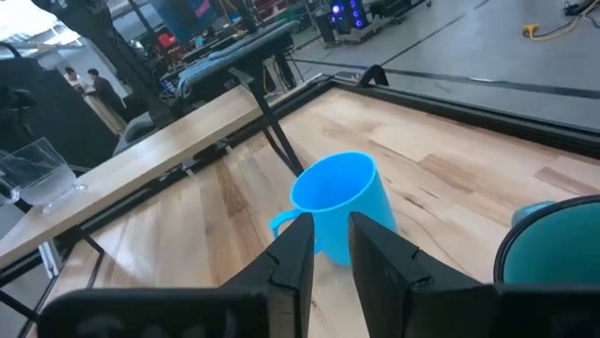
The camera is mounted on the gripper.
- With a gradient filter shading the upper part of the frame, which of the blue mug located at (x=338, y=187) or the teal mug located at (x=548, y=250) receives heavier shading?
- The blue mug
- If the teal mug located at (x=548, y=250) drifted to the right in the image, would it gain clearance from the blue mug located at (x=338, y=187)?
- Yes
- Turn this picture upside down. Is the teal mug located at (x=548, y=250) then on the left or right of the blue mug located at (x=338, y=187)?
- Left
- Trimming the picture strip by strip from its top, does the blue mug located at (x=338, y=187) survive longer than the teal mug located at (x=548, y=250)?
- No
